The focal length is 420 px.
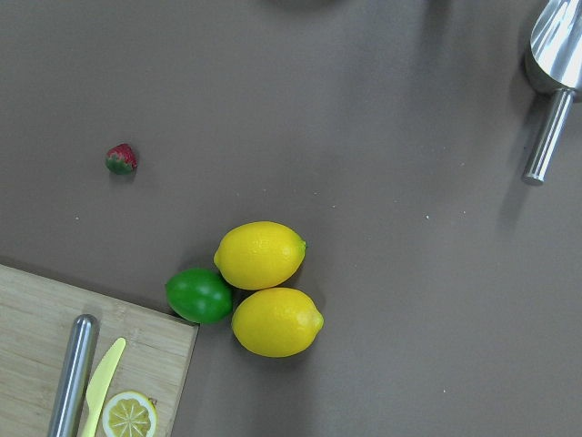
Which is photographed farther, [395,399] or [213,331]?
[213,331]

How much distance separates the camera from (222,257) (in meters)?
0.406

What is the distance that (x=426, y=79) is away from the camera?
449 millimetres

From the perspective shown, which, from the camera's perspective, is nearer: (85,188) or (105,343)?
(105,343)

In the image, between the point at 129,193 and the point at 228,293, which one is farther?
the point at 129,193

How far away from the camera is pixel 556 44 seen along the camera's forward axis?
16.14 inches

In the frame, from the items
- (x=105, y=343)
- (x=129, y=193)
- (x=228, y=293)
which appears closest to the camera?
(x=228, y=293)

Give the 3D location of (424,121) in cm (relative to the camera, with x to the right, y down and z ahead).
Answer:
(14.0, -10.1, 44.6)

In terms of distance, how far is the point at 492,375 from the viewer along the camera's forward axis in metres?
0.417

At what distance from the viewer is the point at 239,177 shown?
1.526 ft

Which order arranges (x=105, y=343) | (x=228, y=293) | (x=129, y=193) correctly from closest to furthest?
(x=228, y=293), (x=105, y=343), (x=129, y=193)

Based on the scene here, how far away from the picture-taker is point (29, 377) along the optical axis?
45.7 cm

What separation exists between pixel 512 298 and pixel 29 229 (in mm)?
536

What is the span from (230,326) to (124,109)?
0.277m

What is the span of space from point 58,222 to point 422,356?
42.9 cm

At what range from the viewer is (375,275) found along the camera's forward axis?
0.439 meters

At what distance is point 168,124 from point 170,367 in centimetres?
26.7

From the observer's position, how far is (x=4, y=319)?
0.468 meters

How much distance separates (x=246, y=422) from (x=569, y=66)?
1.591 feet

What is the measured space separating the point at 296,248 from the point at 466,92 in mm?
244

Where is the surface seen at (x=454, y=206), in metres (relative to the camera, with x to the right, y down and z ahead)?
(0.168, -0.011, 0.435)

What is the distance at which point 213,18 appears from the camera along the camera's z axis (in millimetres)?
484

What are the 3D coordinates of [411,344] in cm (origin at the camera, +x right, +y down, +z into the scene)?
(12.2, 13.0, 42.9)
